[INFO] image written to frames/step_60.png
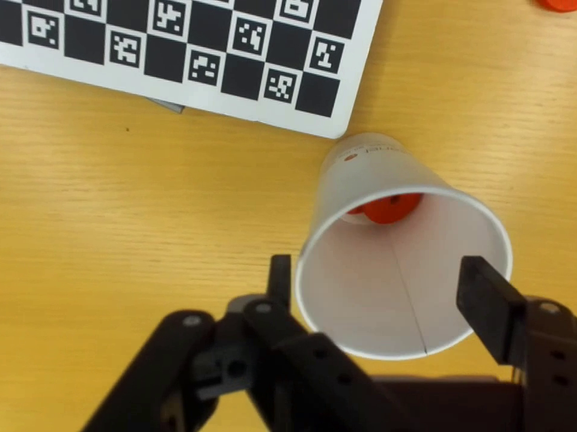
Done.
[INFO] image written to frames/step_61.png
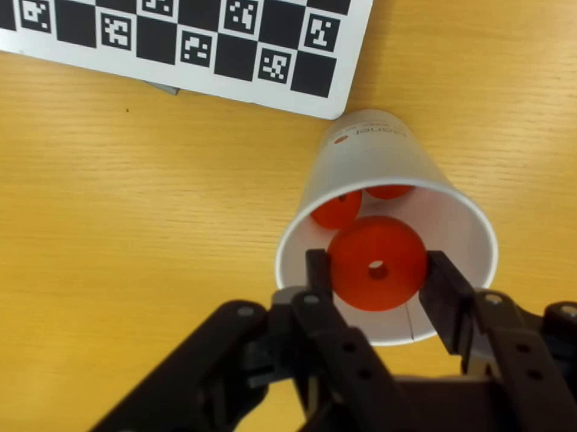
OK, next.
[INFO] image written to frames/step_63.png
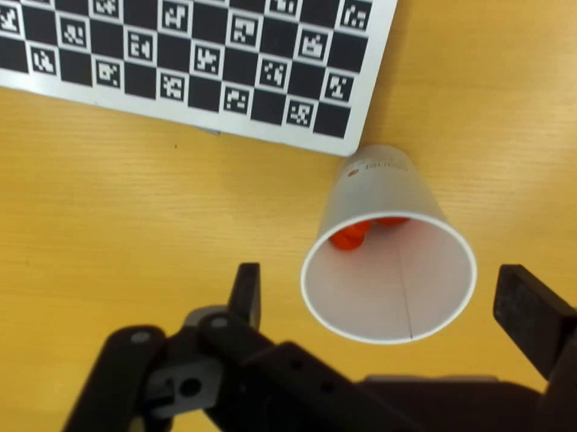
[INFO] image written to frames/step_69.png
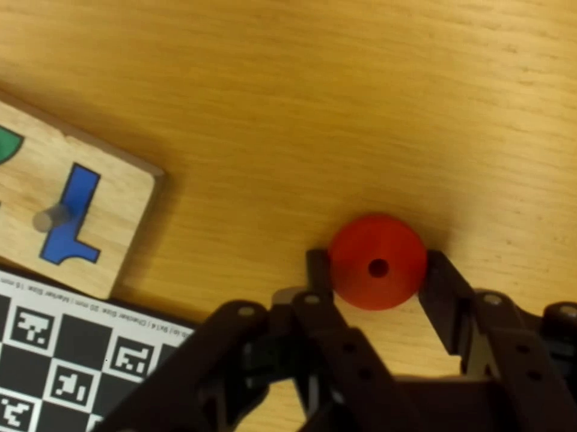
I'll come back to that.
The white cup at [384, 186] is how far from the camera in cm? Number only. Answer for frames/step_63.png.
23.1
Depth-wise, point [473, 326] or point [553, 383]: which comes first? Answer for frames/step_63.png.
point [553, 383]
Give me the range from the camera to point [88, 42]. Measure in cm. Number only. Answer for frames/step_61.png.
22.4
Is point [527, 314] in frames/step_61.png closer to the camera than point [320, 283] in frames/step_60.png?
Yes.
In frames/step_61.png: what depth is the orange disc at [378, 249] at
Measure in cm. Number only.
16.1
